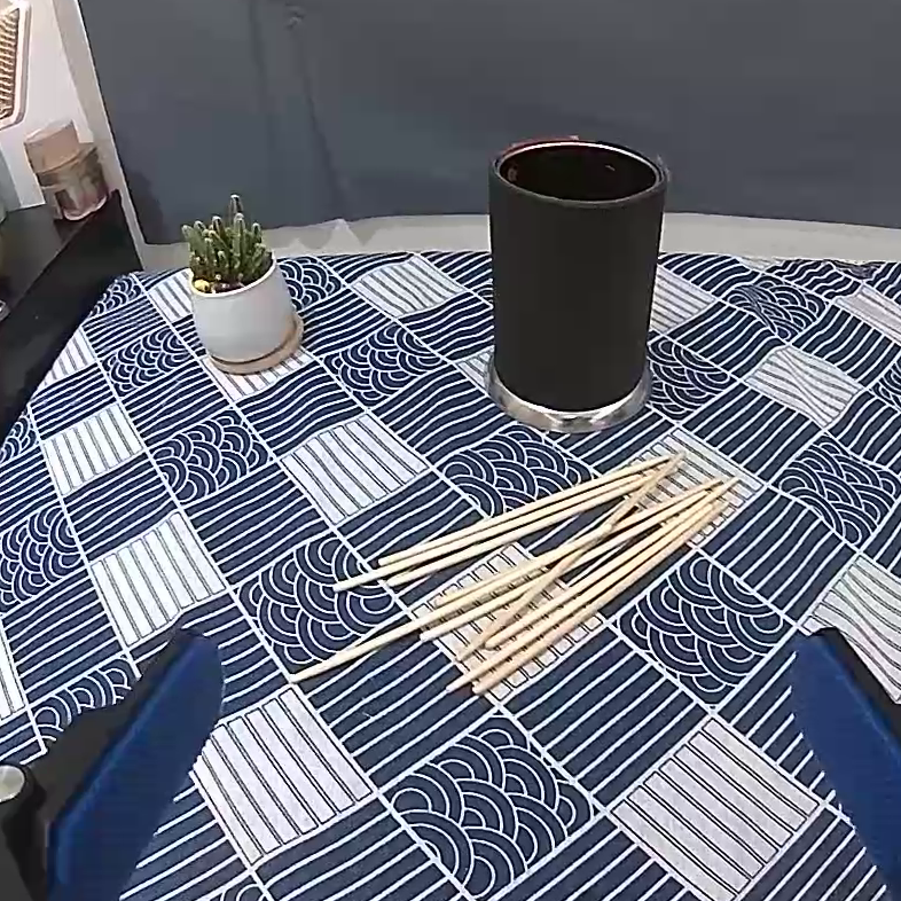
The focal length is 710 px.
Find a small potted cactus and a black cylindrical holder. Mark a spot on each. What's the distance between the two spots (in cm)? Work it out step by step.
Small potted cactus: pixel (241, 294), depth ≈ 47.2 cm
Black cylindrical holder: pixel (578, 211), depth ≈ 36.7 cm
Gap in the image plane ≈ 22.8 cm
Depth gap = 47.2 - 36.7 = 10.5 cm
Total distance = sqrt(gap in the image plane^2 + depth gap^2) = sqrt(22.8^2 + 10.5^2) = 25.1 cm
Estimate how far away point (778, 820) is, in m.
0.278
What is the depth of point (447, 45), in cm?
55.7
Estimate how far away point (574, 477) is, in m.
0.436
